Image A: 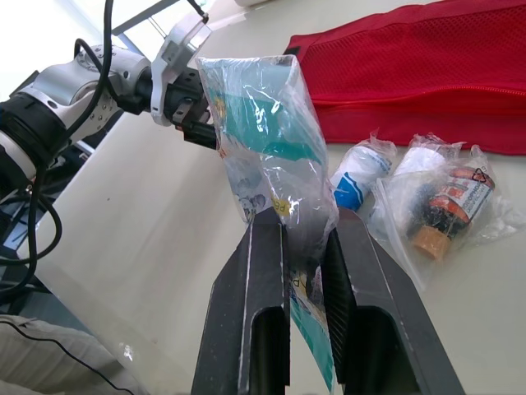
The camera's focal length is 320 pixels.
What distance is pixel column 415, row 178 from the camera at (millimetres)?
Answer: 229 millimetres
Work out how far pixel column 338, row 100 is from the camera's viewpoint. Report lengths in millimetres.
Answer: 333 millimetres
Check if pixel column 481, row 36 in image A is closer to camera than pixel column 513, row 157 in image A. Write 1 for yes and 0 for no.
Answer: 0
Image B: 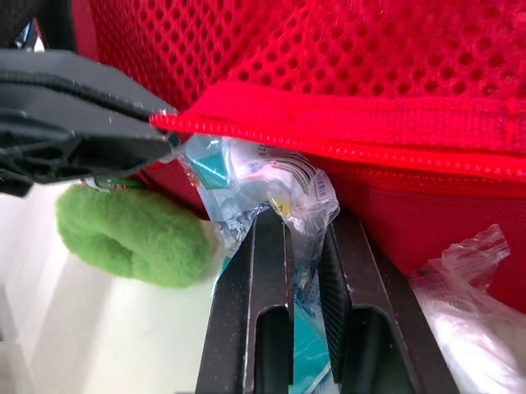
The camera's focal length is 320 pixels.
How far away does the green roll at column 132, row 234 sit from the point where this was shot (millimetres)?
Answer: 149 millimetres
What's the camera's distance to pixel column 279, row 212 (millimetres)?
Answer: 76 millimetres
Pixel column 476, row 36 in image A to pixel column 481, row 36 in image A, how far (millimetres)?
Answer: 5 millimetres
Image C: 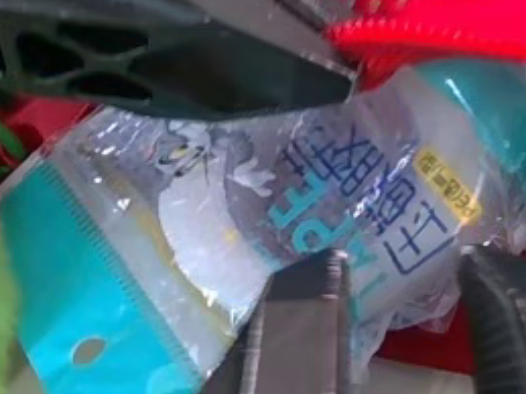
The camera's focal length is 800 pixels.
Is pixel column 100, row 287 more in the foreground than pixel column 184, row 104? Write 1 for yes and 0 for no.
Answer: 0
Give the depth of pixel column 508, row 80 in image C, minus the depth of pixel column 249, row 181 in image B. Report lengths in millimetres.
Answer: 24 millimetres
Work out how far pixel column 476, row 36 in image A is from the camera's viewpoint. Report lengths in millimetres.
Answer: 284 millimetres
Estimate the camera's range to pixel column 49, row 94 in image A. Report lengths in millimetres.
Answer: 308 millimetres
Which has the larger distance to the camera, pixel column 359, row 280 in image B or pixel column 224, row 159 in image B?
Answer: pixel column 224, row 159 in image B
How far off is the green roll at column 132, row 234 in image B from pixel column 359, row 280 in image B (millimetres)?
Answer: 118 millimetres
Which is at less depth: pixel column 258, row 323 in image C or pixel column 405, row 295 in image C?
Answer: pixel column 258, row 323 in image C
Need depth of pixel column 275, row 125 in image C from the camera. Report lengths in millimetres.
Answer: 121 millimetres
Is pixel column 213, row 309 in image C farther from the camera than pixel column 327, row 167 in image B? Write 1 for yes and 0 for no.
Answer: 1
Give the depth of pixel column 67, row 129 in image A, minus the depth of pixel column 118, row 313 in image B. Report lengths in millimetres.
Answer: 105 millimetres
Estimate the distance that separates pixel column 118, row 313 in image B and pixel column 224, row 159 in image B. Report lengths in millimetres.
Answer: 170 millimetres
